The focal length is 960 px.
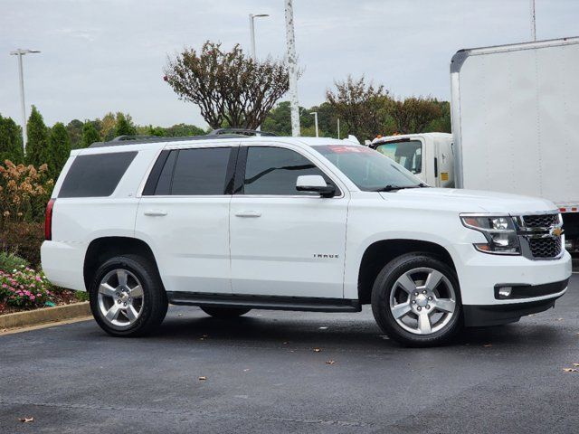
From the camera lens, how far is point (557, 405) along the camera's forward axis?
245 inches

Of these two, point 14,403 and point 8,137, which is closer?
point 14,403

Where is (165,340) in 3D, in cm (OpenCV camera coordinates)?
(-128, 127, 986)

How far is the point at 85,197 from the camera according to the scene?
1028cm

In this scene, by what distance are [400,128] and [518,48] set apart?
1710 inches

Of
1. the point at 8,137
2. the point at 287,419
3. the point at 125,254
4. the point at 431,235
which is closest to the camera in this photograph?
the point at 287,419

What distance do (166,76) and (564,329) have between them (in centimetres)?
2761

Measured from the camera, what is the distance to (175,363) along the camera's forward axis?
27.6 feet

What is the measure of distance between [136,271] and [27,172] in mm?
10115

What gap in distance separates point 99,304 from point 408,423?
497 cm

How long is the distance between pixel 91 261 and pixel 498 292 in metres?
4.45

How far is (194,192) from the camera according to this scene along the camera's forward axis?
9680mm

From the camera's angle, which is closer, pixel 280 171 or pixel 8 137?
pixel 280 171

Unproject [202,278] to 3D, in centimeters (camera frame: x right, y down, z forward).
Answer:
(-86, 60, 949)

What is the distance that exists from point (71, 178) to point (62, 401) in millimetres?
4029

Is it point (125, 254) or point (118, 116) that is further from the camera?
point (118, 116)

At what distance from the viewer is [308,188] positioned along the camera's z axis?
8.76m

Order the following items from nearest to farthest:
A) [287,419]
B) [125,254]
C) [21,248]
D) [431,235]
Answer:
[287,419]
[431,235]
[125,254]
[21,248]

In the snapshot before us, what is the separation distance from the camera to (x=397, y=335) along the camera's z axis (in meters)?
8.63

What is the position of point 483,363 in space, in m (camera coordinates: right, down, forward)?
(1.58, 1.19, 7.81)

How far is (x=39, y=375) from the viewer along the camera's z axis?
802 centimetres

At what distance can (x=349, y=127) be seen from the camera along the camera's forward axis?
173ft

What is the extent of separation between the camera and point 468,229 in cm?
830
